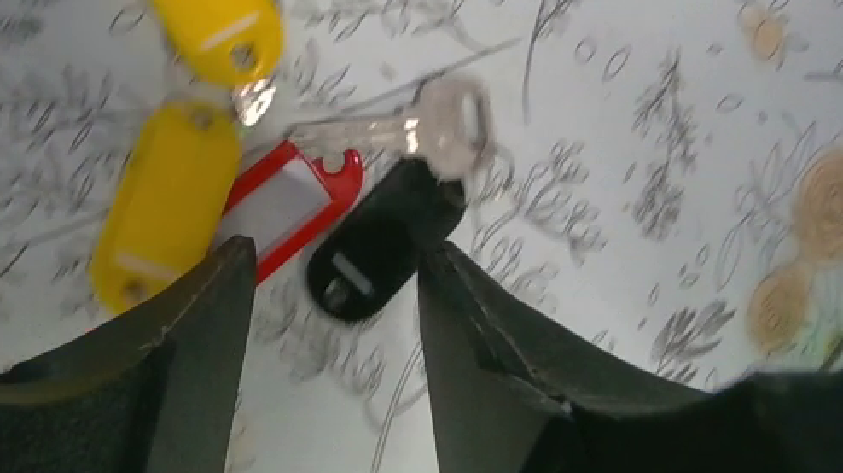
The gripper's remaining advance to be level with the black tag near x=406, y=216 is 1.4 centimetres.
From the end effector fingertips to the silver key near x=444, y=130 it is 4.4 centimetres.
Along where the gripper points, the separation between its tips and the yellow plastic tag near x=183, y=164 is 1.0 centimetres.
